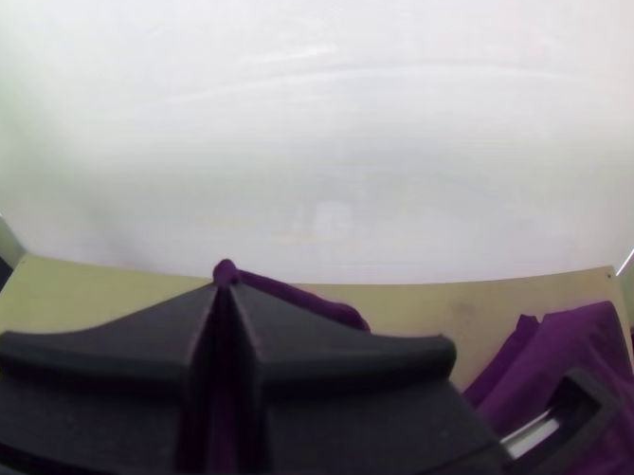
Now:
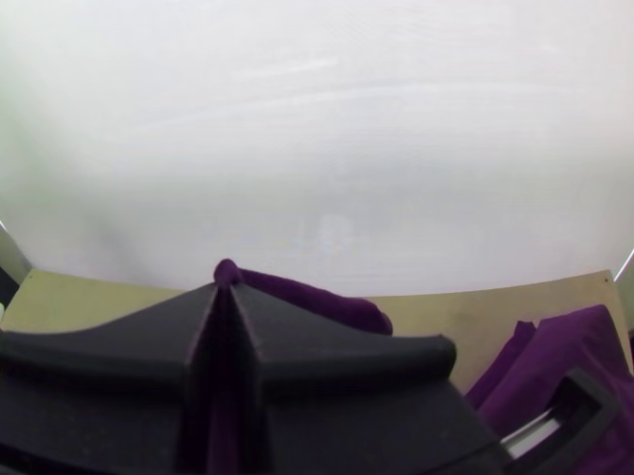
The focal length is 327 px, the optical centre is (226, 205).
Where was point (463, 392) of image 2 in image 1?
[462, 388]
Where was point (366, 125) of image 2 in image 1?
[367, 109]
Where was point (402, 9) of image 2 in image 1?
out of view
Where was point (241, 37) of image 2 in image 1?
[238, 15]
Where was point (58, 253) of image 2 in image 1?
[51, 238]
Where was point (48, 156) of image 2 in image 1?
[41, 139]
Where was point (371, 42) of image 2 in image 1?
[373, 23]
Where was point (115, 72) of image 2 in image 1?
[108, 52]
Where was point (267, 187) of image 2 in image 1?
[264, 170]
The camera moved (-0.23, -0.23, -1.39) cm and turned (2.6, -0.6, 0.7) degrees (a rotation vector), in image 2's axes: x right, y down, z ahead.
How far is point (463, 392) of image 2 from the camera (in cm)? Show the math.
Same point in image 1: (462, 388)
Lens distortion: too large to triangulate
Depth ~ 25.2 cm
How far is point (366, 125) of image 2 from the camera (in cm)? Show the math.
Same point in image 1: (367, 109)
Lens distortion: too large to triangulate
Depth ~ 37.2 cm
